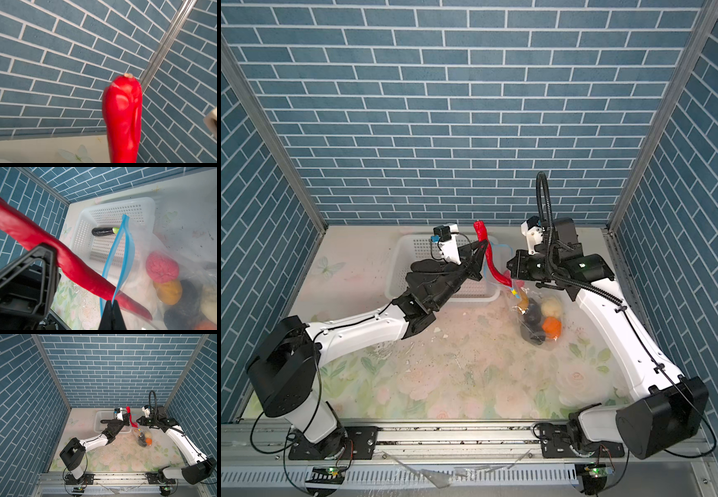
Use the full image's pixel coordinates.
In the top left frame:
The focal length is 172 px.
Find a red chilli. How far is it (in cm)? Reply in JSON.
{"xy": [123, 126], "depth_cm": 6.6}
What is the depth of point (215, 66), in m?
0.58
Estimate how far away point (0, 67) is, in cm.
40.1
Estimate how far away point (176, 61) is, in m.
0.68
